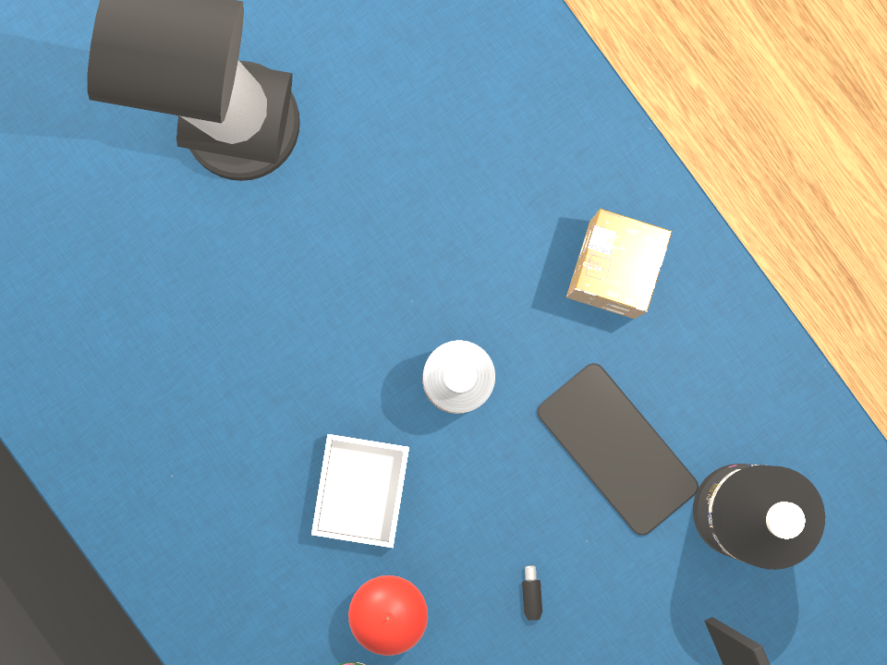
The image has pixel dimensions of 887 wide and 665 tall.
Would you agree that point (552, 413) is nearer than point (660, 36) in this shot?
Yes

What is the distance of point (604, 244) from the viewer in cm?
235.8

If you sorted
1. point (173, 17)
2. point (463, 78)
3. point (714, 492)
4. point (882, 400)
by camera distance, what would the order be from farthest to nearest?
1. point (882, 400)
2. point (463, 78)
3. point (714, 492)
4. point (173, 17)

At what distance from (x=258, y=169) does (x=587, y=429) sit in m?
0.390

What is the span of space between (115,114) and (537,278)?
42.4cm

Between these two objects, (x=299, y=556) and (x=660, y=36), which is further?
(x=660, y=36)

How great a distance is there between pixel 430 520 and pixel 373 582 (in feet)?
0.294

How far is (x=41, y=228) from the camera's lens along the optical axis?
2489 millimetres

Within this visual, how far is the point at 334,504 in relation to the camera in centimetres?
247.9

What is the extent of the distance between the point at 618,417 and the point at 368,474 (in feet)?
0.786

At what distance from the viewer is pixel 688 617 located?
248.2 centimetres

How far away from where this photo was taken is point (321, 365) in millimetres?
2487

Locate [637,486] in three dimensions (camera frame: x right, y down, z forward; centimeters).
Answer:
(18.1, 14.3, 247.8)

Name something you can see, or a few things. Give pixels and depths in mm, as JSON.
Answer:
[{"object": "box", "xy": [619, 264], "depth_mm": 2358}, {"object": "tray", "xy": [359, 490], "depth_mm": 2480}]

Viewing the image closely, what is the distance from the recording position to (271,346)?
8.159ft

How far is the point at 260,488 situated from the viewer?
2.481 metres

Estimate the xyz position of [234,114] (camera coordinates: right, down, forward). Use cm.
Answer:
(-16.6, -17.2, 210.4)

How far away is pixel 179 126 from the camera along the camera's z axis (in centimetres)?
236.0
